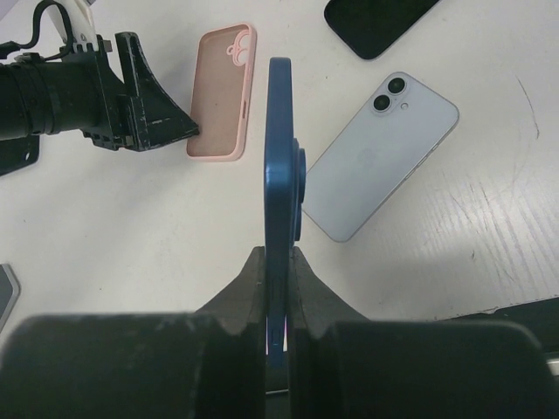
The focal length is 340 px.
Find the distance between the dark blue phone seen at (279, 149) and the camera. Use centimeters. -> ~8.7 cm.
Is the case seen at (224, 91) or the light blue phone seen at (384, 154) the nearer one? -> The light blue phone.
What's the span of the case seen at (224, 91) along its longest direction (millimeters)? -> ~156 mm.
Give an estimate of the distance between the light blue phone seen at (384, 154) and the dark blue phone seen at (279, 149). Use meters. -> ~0.220 m.
